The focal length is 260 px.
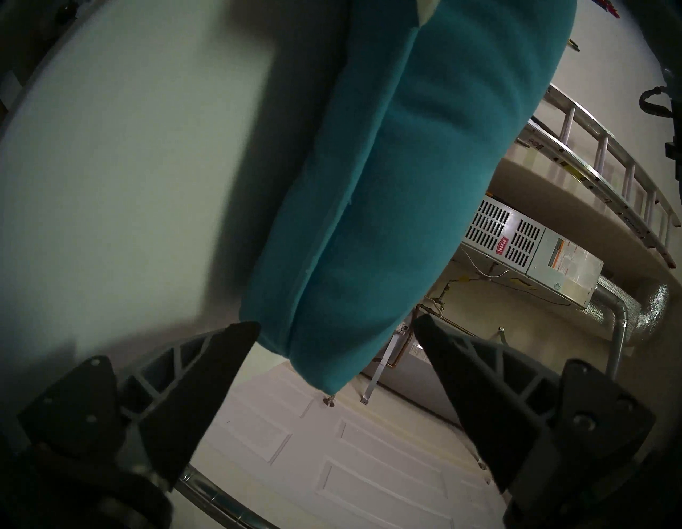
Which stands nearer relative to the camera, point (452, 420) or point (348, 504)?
point (348, 504)

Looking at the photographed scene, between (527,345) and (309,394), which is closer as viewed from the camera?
(309,394)

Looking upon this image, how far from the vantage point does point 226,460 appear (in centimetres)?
71.1

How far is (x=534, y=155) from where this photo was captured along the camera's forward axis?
1493 millimetres

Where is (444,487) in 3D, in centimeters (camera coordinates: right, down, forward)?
(52.8, 113.4, 106.9)

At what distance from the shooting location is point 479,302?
213.2 cm

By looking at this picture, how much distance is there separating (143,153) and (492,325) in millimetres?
2544

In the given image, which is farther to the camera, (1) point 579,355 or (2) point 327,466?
(1) point 579,355

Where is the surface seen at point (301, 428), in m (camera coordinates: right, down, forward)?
(-0.162, 0.769, 1.093)

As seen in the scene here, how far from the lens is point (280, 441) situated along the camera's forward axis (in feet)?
3.125

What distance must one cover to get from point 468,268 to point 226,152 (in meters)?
2.194

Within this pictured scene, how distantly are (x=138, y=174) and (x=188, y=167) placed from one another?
1.7cm

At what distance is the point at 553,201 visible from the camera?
160.0 cm

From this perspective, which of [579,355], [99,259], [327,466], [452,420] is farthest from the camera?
[579,355]

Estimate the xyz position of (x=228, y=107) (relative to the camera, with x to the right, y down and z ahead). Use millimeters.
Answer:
(-36, -49, 79)

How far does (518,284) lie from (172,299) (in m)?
2.088

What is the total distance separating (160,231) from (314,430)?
1315 millimetres

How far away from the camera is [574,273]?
140.9 centimetres

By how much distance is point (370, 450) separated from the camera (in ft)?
3.799

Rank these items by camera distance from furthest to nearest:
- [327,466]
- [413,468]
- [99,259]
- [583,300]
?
1. [583,300]
2. [413,468]
3. [327,466]
4. [99,259]

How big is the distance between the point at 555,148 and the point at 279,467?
78.44 inches

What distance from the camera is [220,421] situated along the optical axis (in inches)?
34.95

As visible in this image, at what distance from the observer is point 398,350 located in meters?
1.664
